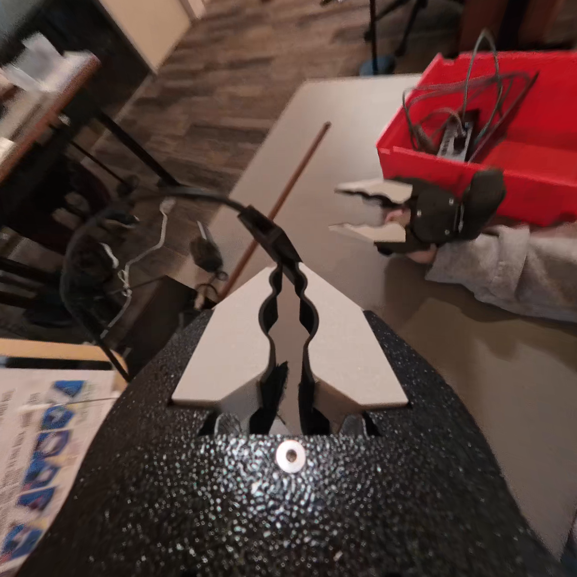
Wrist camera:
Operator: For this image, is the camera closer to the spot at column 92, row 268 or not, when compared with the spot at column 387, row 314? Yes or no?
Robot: No
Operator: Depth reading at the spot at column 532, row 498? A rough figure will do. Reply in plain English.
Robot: Somewhere near 0.28 m.
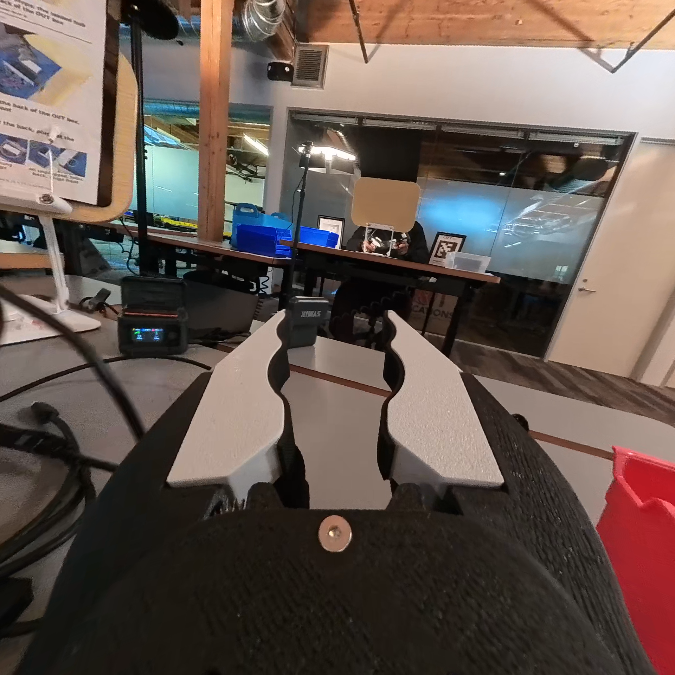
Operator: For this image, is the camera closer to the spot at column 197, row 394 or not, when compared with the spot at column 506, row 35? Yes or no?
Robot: Yes
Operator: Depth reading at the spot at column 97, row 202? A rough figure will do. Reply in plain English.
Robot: Somewhere near 0.37 m.
